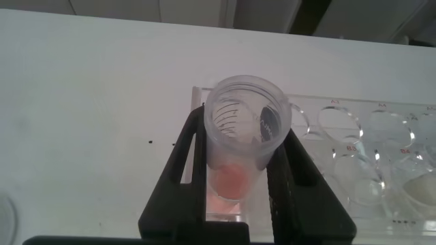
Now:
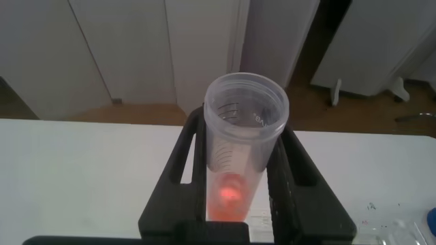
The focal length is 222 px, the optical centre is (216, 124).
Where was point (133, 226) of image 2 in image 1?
[85, 128]
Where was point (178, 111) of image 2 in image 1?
hidden
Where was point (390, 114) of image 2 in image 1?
hidden
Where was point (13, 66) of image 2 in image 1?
out of view
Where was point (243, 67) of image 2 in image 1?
[239, 13]
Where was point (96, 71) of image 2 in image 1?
[69, 12]
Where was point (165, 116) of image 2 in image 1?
hidden
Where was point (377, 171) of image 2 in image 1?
[416, 83]
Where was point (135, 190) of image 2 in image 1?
[91, 86]
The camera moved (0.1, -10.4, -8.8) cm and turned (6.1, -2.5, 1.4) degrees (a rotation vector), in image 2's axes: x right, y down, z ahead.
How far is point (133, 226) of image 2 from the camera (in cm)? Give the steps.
Same point in image 1: (85, 128)
Lens distortion: small
With the camera's turn undone = (85, 128) rotated by (-6.1, 2.5, -1.4) degrees = (97, 154)
Parallax in y = 154 - 226 = -72 px
Pixels from centre = 154 - 124 = 30 px
Depth = (focal length × move down - pixels from centre × move ahead) / parallax = (222 × (-10.4) - 30 × (-8.8)) / (-72) = (-2308.8 - (-264)) / (-72) = -2044.8 / (-72) = 28.4 cm
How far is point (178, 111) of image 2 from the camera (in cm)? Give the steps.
Same point in image 1: hidden, so can't triangulate
Depth ≈ 135.4 cm
